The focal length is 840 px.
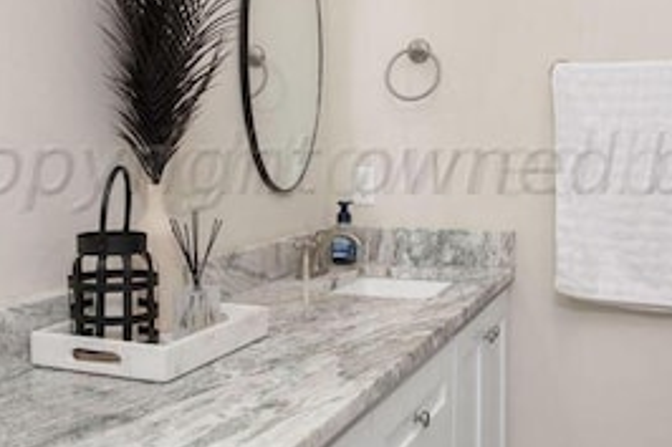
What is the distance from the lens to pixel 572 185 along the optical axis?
7.68 ft

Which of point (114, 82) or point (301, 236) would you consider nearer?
point (114, 82)

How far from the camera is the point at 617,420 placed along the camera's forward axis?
2.40m

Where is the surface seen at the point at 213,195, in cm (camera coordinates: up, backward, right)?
(7, -195, -29)

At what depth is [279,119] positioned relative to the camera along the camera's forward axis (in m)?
2.25

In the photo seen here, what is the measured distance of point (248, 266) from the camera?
2066mm

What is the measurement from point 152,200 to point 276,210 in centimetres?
80

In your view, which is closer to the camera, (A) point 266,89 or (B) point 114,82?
(B) point 114,82

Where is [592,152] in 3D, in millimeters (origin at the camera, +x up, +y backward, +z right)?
(194, -2312, 682)

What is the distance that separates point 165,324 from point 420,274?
3.89 ft

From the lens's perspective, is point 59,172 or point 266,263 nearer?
point 59,172

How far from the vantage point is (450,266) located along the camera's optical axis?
8.23 feet

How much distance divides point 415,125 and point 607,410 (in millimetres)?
954

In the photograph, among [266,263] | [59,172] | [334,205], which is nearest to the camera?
[59,172]

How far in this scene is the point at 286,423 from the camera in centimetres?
106

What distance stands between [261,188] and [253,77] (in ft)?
0.94

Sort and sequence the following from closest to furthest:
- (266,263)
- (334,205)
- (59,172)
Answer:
(59,172) < (266,263) < (334,205)

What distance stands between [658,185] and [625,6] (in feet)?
1.60

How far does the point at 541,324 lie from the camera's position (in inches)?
96.4

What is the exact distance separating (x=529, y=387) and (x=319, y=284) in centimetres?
70

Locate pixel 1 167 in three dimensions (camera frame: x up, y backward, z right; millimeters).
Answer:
(89, -1301, -532)

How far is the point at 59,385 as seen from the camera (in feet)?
4.02

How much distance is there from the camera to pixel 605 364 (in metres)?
2.40
